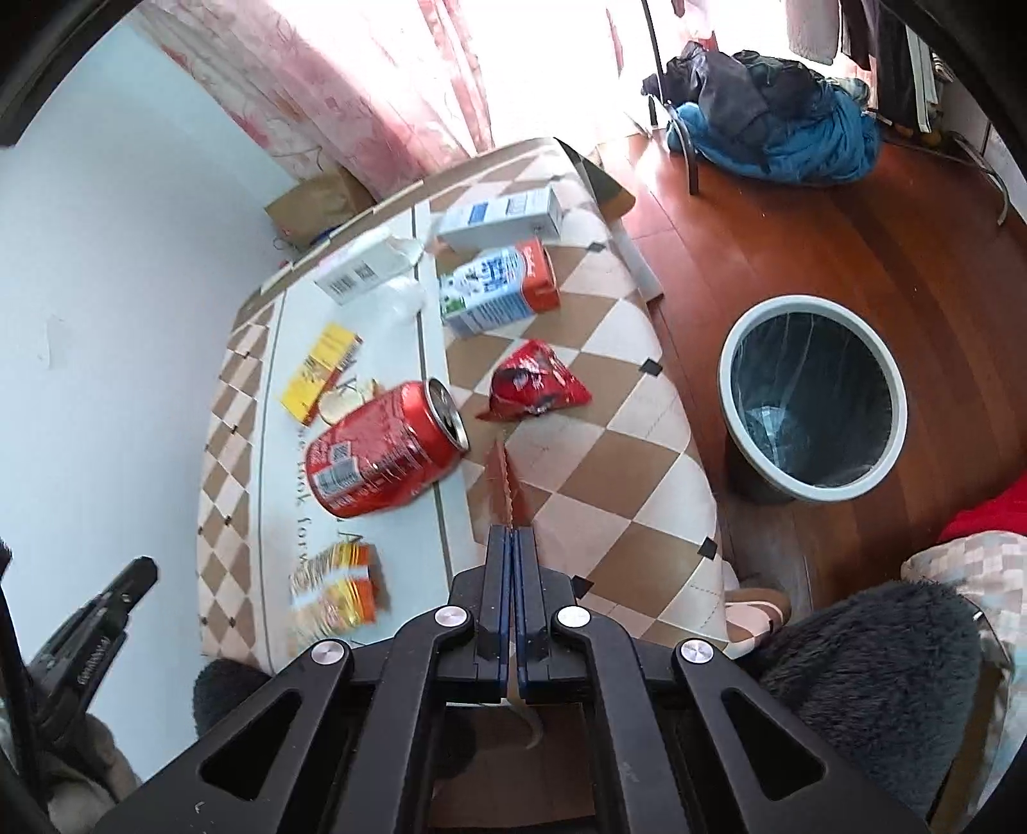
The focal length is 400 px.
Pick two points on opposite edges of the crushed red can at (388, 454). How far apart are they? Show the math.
True size ~ 7.2 cm
Endpoints: (357, 408), (416, 497)
Size in pixels = sqrt((416 - 357)**2 + (497 - 408)**2) = 107 px
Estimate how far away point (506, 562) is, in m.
0.104
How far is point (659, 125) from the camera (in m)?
0.895
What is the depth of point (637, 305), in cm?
27.1
